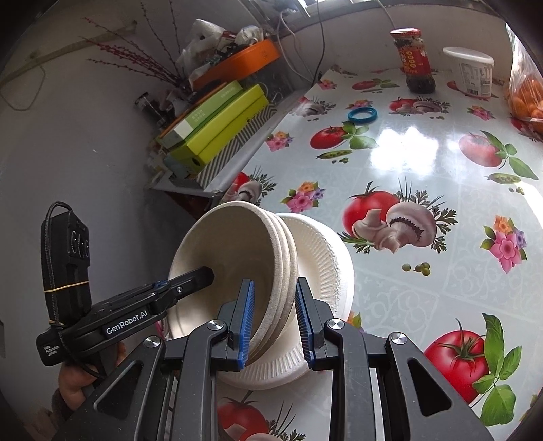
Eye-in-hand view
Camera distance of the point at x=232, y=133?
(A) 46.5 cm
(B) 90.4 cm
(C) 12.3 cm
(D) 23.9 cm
(A) 46.5 cm
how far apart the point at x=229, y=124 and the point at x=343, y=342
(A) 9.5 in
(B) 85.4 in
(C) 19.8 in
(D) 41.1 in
(C) 19.8 in
